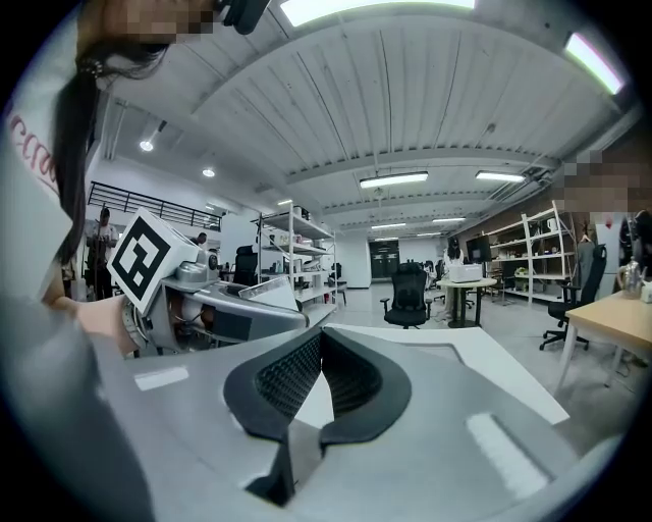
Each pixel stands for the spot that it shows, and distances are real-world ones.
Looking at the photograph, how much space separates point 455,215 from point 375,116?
17.265 feet

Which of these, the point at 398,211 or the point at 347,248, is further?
the point at 347,248

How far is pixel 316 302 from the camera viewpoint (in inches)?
148.96

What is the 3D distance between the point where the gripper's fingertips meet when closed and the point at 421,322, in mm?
1861

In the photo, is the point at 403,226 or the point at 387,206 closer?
the point at 387,206

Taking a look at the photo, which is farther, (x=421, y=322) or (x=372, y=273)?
(x=372, y=273)

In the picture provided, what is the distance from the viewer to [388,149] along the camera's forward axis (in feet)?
6.579

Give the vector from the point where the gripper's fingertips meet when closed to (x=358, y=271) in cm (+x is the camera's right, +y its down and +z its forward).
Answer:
(107.4, 46.4, 521.5)

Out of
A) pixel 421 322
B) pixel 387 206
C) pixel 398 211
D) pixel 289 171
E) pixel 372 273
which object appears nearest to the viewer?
pixel 421 322

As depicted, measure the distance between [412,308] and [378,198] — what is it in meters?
2.727

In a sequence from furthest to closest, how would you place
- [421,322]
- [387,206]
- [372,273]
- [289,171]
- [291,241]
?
[372,273] → [387,206] → [289,171] → [291,241] → [421,322]

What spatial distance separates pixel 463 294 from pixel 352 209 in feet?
10.684

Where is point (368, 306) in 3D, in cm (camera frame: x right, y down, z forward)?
(101.8, 124.2, 369.3)

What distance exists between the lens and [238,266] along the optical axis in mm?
2333

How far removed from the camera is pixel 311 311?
3.005m

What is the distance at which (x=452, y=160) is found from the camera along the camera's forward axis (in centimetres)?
181.2

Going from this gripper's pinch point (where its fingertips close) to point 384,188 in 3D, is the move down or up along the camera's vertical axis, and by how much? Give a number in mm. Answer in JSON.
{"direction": "up", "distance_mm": 1656}

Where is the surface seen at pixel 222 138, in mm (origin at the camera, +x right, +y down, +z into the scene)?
(-1433, -1621, 1532)

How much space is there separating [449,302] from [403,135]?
2884mm

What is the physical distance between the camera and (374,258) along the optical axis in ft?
17.936

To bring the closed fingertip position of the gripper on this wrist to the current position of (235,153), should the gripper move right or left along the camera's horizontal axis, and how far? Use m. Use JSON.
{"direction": "left", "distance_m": 1.406}

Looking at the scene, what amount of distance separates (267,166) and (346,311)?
335.7 cm

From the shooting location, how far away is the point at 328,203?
13.649 feet

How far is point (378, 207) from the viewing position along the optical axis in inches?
152.99

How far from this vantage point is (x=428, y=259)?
5.140 meters

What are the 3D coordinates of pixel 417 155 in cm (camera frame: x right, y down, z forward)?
(136.7, -155.4, 190.1)

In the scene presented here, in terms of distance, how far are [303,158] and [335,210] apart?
216.5 centimetres
